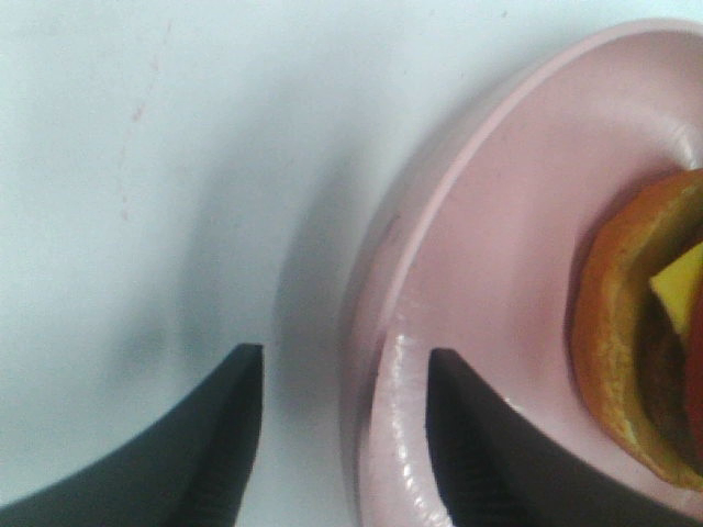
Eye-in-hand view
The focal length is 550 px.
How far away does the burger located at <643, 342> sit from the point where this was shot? 16 cm
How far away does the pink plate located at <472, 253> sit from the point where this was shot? 16 cm
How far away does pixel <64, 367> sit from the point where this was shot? 11 cm
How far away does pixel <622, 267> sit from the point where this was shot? 16 cm
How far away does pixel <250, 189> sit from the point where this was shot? 13 cm
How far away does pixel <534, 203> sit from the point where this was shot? 17 cm
